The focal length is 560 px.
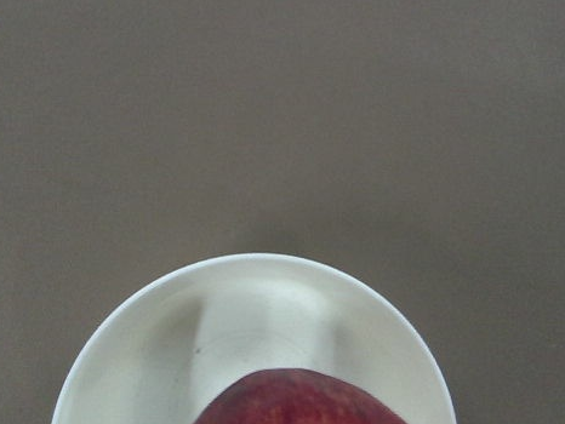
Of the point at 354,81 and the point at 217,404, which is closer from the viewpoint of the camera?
the point at 217,404

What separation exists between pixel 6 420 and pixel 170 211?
3.89 inches

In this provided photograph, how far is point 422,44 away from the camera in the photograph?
22.8 centimetres

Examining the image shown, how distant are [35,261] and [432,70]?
172 mm

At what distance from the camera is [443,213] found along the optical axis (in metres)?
0.226

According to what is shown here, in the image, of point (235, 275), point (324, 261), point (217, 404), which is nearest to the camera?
point (217, 404)

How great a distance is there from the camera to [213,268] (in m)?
0.195

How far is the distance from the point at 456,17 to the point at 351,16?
0.043 metres

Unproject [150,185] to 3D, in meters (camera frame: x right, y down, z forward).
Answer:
(-0.051, -0.010, 0.216)

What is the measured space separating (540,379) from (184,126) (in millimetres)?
171

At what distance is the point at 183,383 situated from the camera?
0.204m

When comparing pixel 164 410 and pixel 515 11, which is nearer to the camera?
pixel 164 410

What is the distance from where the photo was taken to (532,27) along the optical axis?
0.232 metres

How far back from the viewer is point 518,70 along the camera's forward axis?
0.758 ft

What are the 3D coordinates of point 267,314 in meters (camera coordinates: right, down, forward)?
(-0.006, 0.038, 0.207)

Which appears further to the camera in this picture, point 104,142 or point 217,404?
point 104,142

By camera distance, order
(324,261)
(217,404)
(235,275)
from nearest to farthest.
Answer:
(217,404)
(235,275)
(324,261)

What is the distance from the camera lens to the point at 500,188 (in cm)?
22.8

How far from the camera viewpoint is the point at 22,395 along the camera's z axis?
8.21 inches

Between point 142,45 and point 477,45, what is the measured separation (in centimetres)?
13.4

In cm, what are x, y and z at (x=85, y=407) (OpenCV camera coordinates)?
(-6.5, 6.5, 18.6)

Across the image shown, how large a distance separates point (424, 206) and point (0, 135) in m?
0.168

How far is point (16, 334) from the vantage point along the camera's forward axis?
0.687ft
